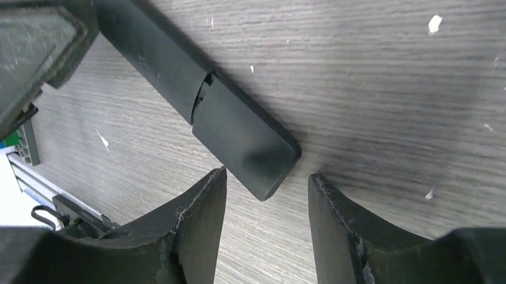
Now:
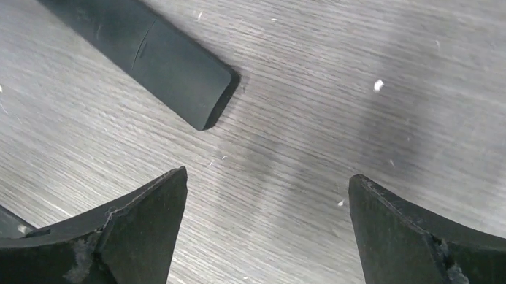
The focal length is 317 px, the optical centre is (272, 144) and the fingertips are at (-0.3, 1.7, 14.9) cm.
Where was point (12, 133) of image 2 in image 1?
[125, 178]
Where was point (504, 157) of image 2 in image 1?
out of view
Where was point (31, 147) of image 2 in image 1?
[139, 186]
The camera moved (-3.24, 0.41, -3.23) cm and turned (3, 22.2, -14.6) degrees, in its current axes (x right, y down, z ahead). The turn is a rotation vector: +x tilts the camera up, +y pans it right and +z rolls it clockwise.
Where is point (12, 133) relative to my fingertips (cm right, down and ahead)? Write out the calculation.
Same point in image 1: (125, 178)
Lens distortion: small
Corrected for the turn = (125, 178) rotated by (-3, -22.2, 14.6) degrees = (-77, 139)
Shift in x = -77 - 12 = -89 px
Pixels from centre = -77 - 272 = -349 px
Depth = (focal length * move right - pixels from centre * move ahead) / shift = (317 * (-3.24) - (-349) * (-3.23)) / (-89) = (-1027.08 - 1127.27) / (-89) = -2154.35 / (-89) = 24.2 cm
Right of the camera ~ -20.1 cm
Down from the camera ~ -0.8 cm
From the fingertips = (right, down, depth) - fingertips = (-20.1, -0.8, 24.2) - (-0.3, 1.7, 14.9) = (-19.8, -2.5, 9.3) cm
Between the fingers? no
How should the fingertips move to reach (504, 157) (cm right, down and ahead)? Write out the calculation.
Same point in image 1: out of view, so can't triangulate
Depth ~ 13.7 cm
Right of the camera ~ 10.2 cm
Down from the camera ~ 0.6 cm
From the fingertips = (right, down, depth) - fingertips = (10.2, 0.6, 13.7) - (-0.3, 1.7, 14.9) = (10.5, -1.1, -1.2) cm
Between the fingers? no
